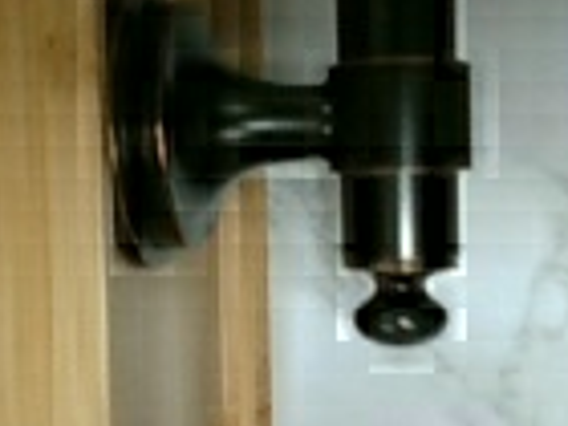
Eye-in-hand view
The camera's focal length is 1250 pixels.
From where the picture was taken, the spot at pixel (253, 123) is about 21.8 cm away.
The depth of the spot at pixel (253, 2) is 29.9 cm.
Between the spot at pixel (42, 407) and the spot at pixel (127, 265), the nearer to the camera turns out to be the spot at pixel (42, 407).
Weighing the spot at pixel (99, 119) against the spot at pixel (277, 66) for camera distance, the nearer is the spot at pixel (99, 119).
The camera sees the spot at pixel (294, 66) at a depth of 30.6 cm.
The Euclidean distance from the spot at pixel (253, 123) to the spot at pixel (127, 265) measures 3.3 cm.
